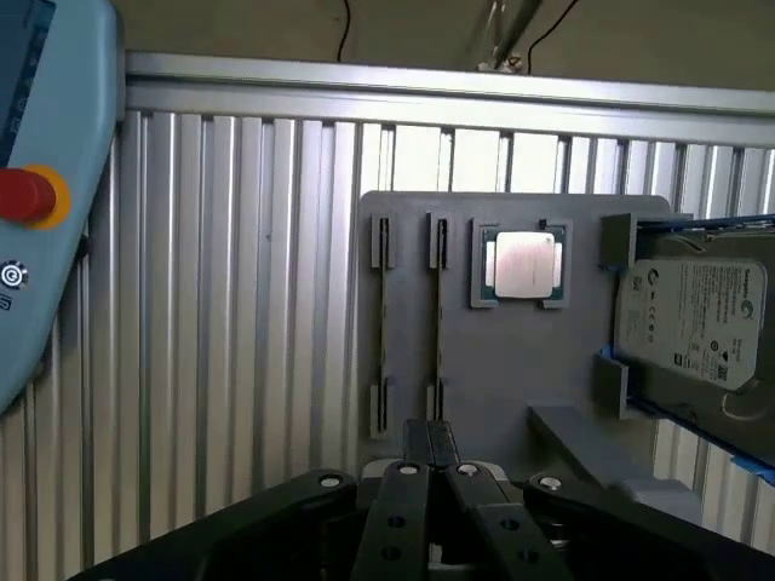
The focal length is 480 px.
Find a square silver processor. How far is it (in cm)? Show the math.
Position in the image: (526, 272)
Opposite edges: (525, 231), (525, 298)
Span in the image = 298 − 231 = 67 px
Physical span ≈ 4.2 cm
Depth = focal length × physical span / span in the image = 480 × 4.2 / 67 = 30.1 cm
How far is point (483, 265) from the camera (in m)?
0.31
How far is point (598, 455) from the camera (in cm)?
23.9
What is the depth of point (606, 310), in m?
0.32
